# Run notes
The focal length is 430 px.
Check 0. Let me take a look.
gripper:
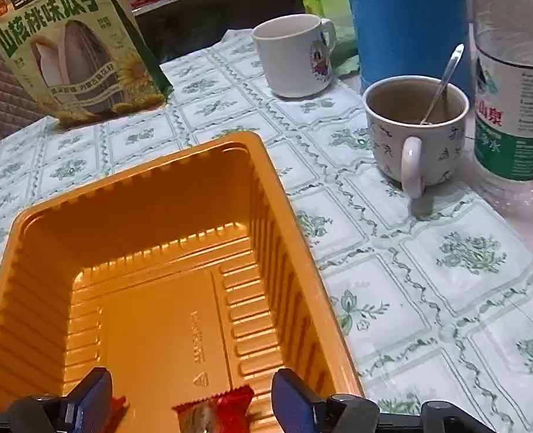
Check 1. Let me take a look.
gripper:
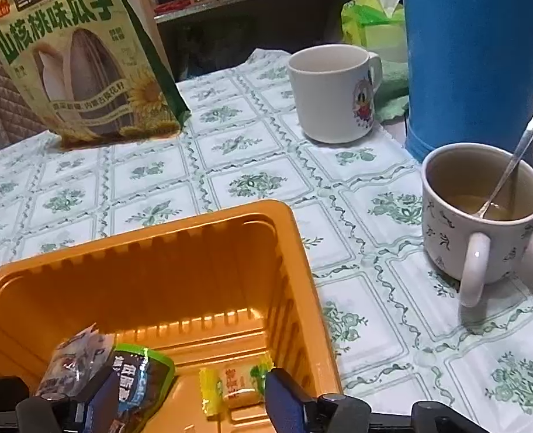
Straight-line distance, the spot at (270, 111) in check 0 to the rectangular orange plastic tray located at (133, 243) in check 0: 23.4 centimeters.
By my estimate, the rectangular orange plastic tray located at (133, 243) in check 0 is 35.4 centimeters from the camera.
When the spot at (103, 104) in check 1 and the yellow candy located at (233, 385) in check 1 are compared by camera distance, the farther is the spot at (103, 104) in check 1.
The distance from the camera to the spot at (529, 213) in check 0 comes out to 30.2 centimeters.
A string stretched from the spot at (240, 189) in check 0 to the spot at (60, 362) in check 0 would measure 19.1 centimeters.
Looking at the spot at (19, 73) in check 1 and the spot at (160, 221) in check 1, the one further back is the spot at (19, 73) in check 1.
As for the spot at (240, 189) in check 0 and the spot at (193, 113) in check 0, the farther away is the spot at (193, 113) in check 0.
